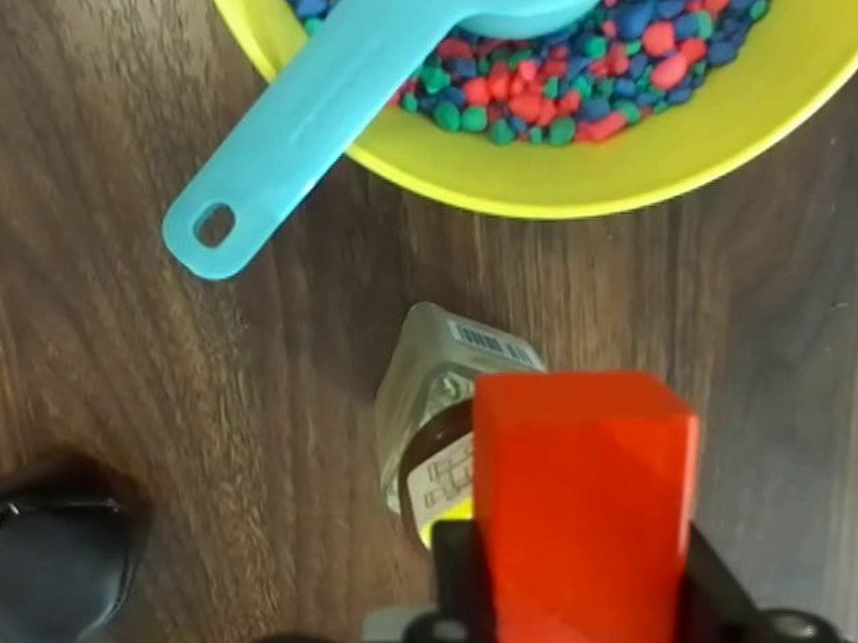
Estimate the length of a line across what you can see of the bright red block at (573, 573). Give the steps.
True size ≈ 2.8 cm
Edge pixels: (487, 571), (680, 576)
Apparent size = √((680 − 487)² + (576 − 571)²) = 193 px
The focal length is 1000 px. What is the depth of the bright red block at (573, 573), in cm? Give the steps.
Depth = focal length × true size / apparent size = 1000 × 2.8 / 193 = 14.5 cm
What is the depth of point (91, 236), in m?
0.311
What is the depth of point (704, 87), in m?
0.257
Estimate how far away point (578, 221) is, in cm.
31.6
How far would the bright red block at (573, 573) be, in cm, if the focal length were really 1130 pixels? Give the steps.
Depth = focal length × true size / apparent size = 1130 × 2.8 / 193 = 16.4 cm
